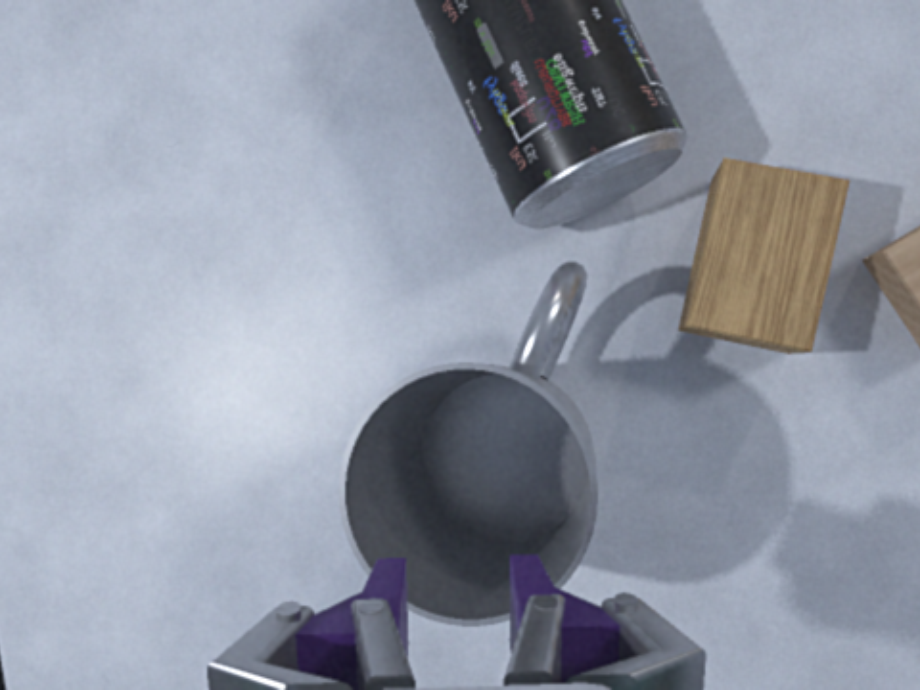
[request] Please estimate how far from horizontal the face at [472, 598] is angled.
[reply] 89 degrees
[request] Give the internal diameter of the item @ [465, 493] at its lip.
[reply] 71 millimeters
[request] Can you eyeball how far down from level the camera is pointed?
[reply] 80 degrees
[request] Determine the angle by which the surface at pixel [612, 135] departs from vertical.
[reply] 78 degrees
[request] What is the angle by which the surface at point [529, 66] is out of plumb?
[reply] 77 degrees
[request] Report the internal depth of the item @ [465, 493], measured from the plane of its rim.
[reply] 90 millimeters
